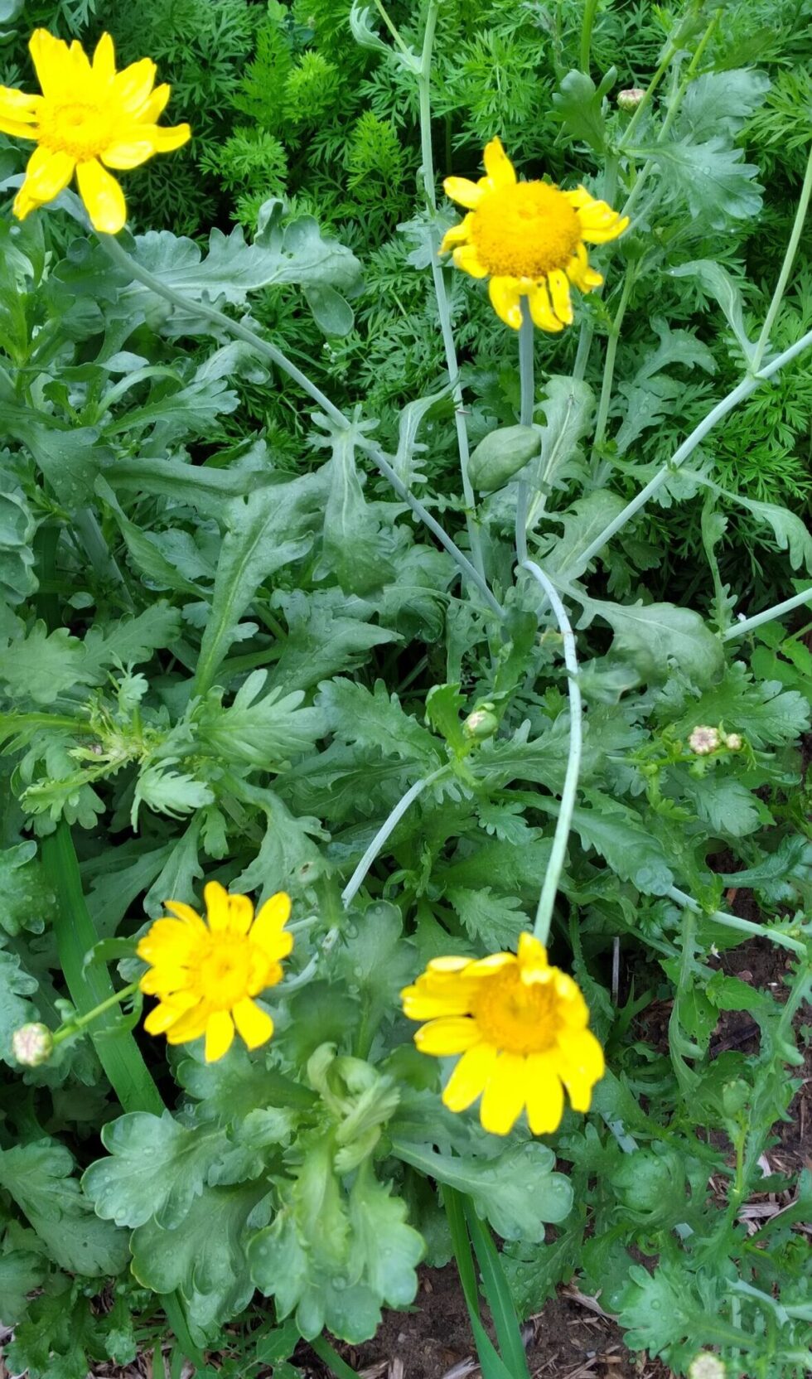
Measured across, the serrated leaf @ (662,639) comes to 2.3 cm.
The curved stem @ (307,389) lies at roughly 40.6 cm from the camera.
For the yellow flower center @ (524,230), the width is 2.7 cm.
The estimate for the length of the curved stem @ (307,389) is 14.8 cm.
Relative to the camera, the yellow flower center @ (524,230) sits at a depth of 35.4 cm.
